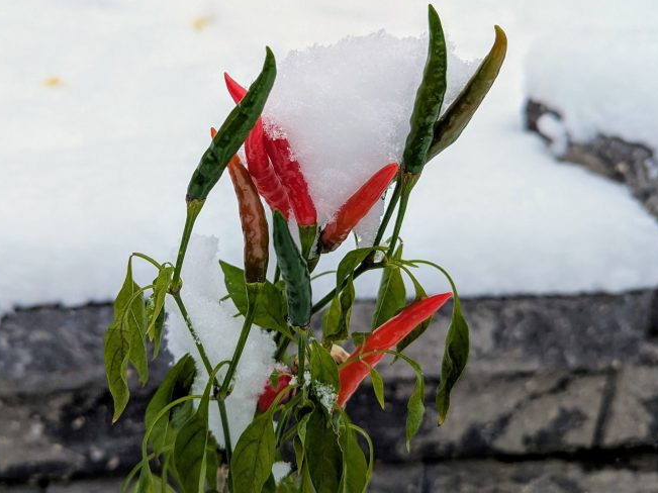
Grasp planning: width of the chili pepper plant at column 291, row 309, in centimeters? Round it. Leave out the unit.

13

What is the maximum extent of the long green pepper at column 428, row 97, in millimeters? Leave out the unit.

56

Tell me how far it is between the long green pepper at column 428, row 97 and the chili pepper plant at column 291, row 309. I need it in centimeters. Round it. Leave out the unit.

9

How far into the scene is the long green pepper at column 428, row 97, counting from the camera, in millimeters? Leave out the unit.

312

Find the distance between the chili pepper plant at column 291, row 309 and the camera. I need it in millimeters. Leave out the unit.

338

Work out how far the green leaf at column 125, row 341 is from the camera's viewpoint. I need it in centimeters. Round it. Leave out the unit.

35

